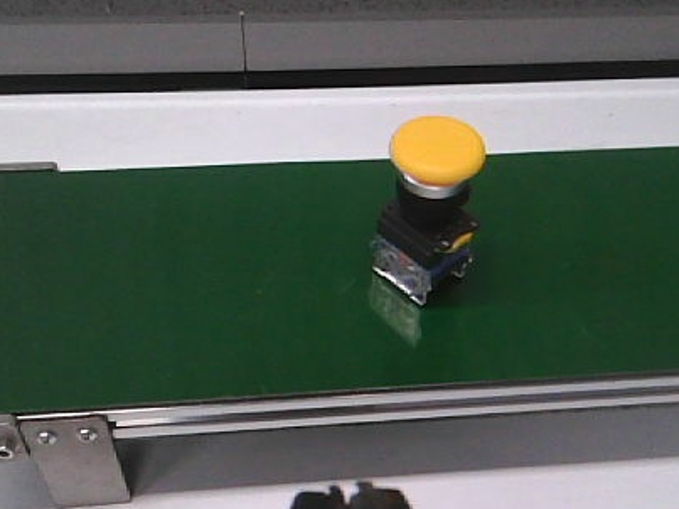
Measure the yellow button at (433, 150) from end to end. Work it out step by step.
True size ~ 3.6 cm
Opposite edges: (391, 150), (484, 150)
Size in the image = 484 - 391 = 93 px
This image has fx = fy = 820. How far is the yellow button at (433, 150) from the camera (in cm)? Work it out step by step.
Distance from the camera = focal length * true size / size in the image = 820 * 3.6 / 93 = 31.7 cm
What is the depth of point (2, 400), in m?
0.33
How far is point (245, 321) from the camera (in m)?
0.36
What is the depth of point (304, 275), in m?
0.38
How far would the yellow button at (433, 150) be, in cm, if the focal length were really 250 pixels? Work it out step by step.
Distance from the camera = focal length * true size / size in the image = 250 * 3.6 / 93 = 9.7 cm
